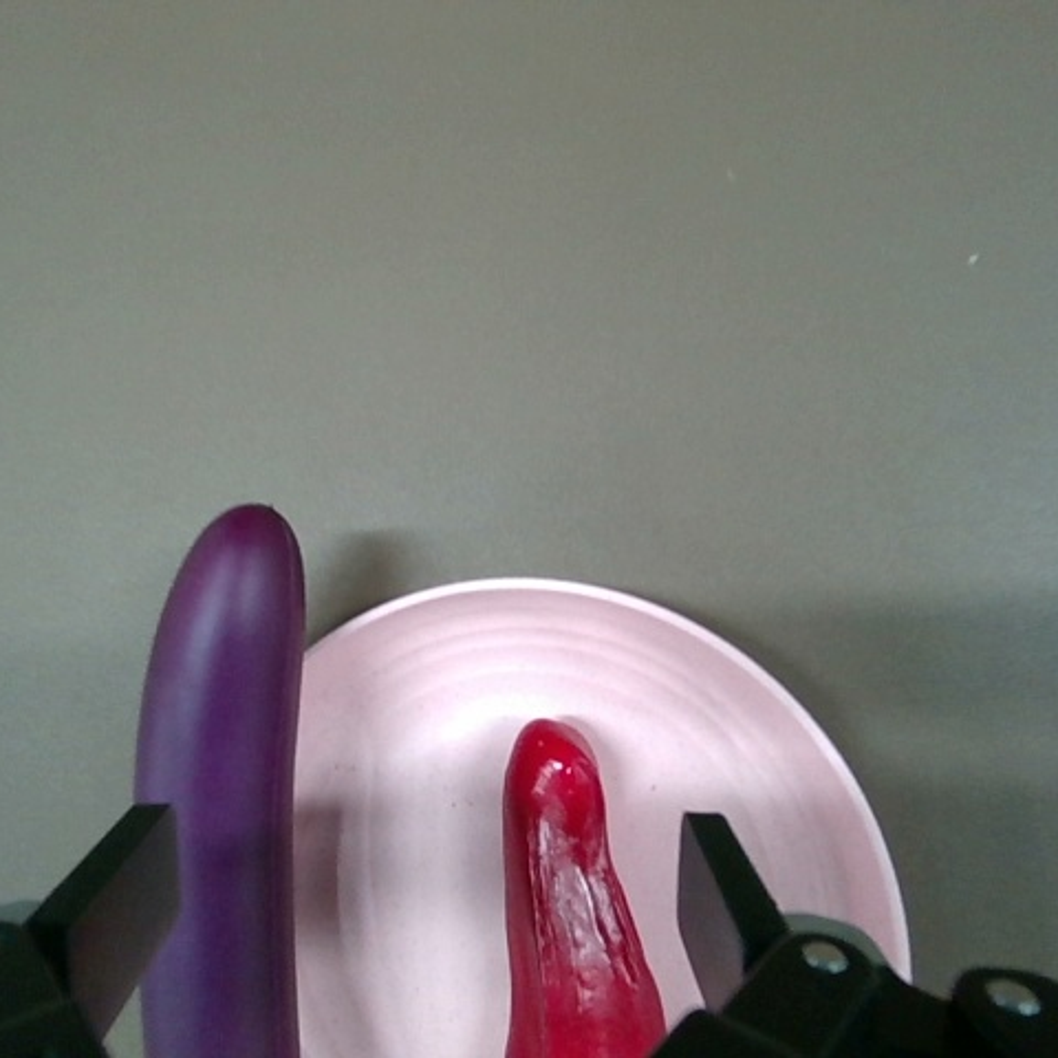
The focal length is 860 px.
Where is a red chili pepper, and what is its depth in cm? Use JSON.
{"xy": [587, 1001], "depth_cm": 21.6}
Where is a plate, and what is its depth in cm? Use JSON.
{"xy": [419, 693], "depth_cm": 26.1}
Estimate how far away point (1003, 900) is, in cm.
23.5
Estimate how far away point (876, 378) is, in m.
0.25
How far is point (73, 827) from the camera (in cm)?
28.3
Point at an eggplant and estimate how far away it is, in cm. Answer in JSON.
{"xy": [219, 717], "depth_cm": 19.8}
